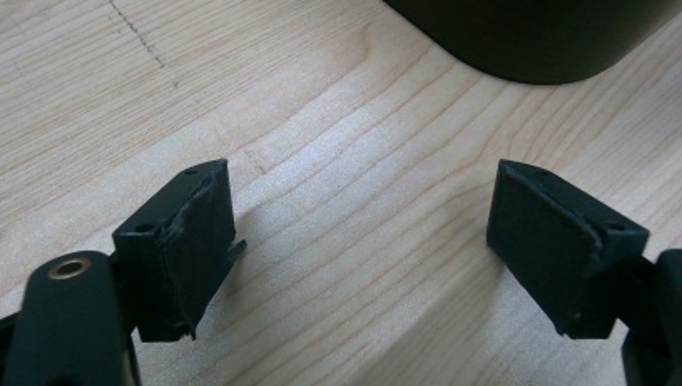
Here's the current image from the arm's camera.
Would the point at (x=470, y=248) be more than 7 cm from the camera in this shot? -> Yes
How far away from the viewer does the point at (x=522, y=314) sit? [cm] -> Maybe 9 cm.
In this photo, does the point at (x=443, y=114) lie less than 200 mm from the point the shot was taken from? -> Yes
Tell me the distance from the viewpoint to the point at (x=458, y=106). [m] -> 0.12 m, roughly.
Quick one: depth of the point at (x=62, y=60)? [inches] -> Maybe 5 in.
